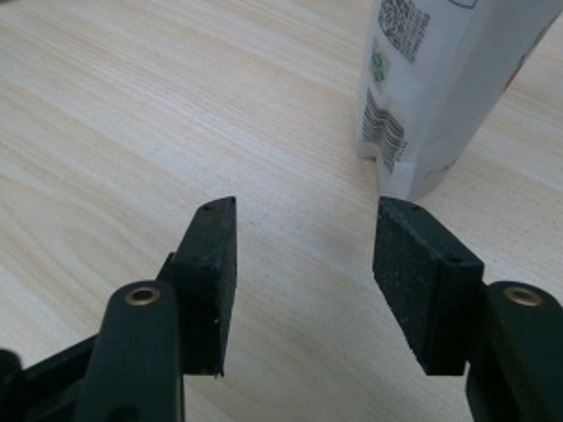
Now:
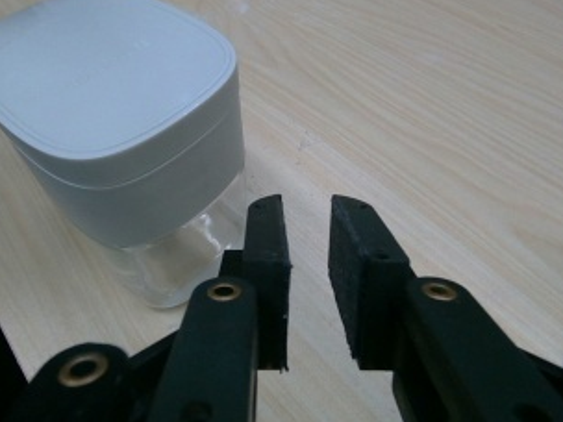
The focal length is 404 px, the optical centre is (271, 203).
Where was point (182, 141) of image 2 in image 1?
out of view
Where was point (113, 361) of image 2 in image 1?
on the gripper
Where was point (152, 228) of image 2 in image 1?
out of view
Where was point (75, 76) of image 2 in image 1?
out of view
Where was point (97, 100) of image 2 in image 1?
out of view
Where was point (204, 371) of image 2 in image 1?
on the gripper
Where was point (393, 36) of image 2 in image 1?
out of view
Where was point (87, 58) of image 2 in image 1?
out of view
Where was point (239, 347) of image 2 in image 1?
on the gripper
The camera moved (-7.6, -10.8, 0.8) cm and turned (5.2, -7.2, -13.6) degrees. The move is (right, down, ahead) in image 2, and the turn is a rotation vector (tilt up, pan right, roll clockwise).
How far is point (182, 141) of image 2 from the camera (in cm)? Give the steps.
Same point in image 1: out of view, so can't triangulate
Estimated depth ≈ 12.2 cm
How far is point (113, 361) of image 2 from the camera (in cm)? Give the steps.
Same point in image 1: it moves with the camera, so can't triangulate
Estimated depth ≈ 5.5 cm
